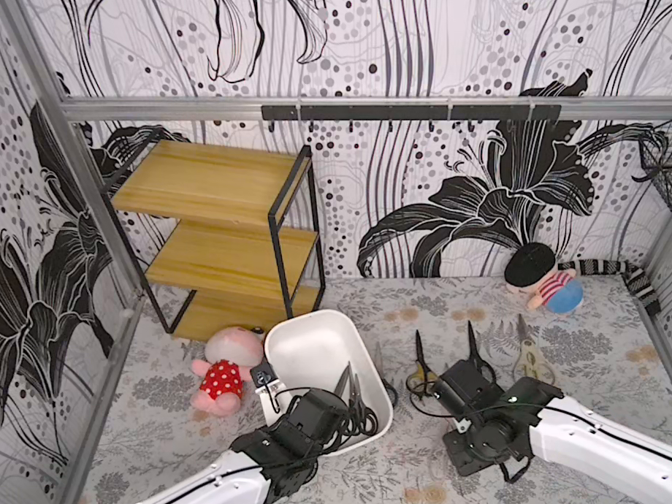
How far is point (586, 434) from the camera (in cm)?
54.0
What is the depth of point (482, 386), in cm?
67.3
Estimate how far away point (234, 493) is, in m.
0.55
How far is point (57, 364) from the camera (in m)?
0.97
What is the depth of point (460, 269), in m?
1.26
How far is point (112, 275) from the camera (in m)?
1.18
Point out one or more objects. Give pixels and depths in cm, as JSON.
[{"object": "wooden three tier shelf", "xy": [215, 239], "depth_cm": 106.8}]
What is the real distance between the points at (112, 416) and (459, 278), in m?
0.79
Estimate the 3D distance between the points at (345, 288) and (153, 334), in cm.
43.3
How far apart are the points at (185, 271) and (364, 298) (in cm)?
39.9
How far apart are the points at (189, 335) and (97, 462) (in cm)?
29.9
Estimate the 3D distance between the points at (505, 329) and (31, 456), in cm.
92.5
